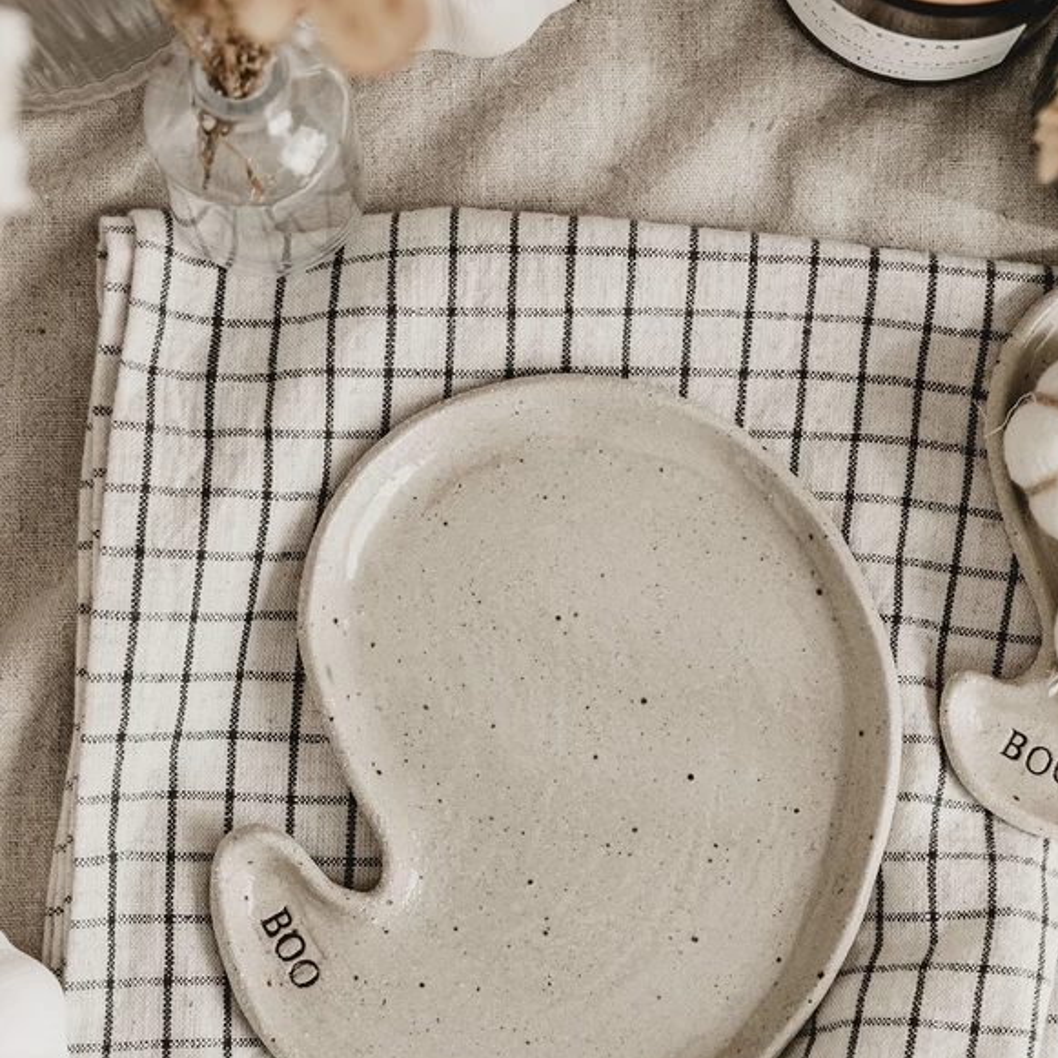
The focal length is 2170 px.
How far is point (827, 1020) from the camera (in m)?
0.541
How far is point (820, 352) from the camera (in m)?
0.539
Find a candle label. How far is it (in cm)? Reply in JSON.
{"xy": [885, 40], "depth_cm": 51.7}
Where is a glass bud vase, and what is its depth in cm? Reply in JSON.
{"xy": [257, 161], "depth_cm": 50.1}
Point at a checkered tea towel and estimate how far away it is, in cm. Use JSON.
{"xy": [248, 740], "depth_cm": 53.7}
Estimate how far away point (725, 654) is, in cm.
54.2
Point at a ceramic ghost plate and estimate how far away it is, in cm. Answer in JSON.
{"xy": [569, 776], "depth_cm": 54.1}
